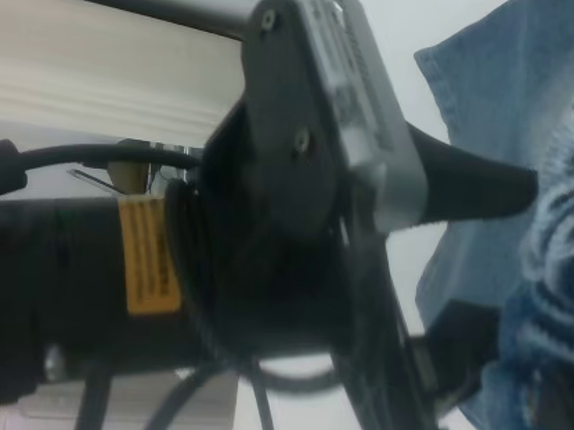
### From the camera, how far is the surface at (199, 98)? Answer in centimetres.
100.5 cm.

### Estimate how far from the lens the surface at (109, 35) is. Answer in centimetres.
96.1 cm.

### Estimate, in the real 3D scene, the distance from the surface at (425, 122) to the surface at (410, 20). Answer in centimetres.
9.5 cm.

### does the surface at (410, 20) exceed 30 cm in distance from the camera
Yes.

